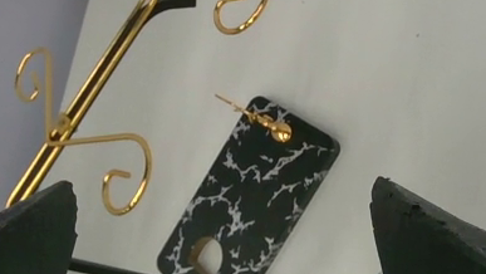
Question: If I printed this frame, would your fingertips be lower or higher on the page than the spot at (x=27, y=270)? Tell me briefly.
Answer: In the frame, the fingertips appear higher than the spot at (x=27, y=270).

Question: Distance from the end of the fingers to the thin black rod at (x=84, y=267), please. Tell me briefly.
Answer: My estimate: 383 mm.

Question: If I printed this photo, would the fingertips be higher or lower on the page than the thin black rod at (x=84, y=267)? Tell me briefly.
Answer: In the photo, the fingertips appear higher than the thin black rod at (x=84, y=267).

